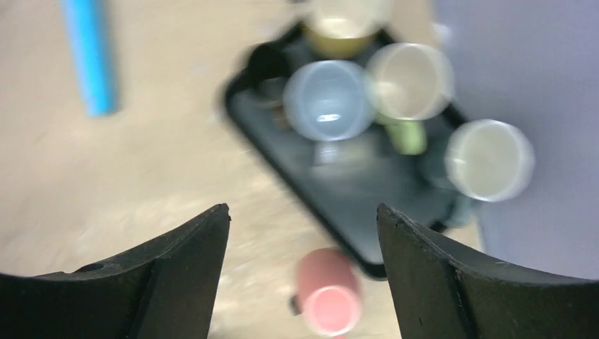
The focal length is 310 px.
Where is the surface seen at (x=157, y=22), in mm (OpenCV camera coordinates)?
(-204, -210, 421)

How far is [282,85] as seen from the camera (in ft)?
1.288

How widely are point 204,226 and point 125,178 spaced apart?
376 millimetres

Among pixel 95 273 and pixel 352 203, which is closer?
pixel 95 273

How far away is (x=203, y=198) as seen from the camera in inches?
16.78

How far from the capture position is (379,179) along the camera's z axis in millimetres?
426

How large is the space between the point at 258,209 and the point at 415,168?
227 mm

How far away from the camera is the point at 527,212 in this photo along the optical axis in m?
0.374

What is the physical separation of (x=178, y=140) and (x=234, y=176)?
0.305 ft

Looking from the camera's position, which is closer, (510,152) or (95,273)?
(95,273)

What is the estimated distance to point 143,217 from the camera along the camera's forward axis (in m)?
0.426

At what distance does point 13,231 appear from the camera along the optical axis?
42.5 centimetres

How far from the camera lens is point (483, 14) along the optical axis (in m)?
0.368

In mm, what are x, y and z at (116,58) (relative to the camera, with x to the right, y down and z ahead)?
(-262, -159, 422)

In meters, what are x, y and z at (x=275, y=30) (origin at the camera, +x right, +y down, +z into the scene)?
(-0.041, -0.199, 0.422)

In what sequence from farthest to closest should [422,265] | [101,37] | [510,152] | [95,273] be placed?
[101,37] > [510,152] > [422,265] > [95,273]

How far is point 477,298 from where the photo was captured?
0.211 feet

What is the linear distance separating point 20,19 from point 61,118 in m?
0.145

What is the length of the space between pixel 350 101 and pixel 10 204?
1.598 feet

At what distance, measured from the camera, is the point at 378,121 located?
0.393m

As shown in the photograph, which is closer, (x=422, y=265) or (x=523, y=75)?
(x=422, y=265)

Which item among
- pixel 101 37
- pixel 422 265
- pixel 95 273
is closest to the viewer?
pixel 95 273

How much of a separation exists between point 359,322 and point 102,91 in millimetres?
469
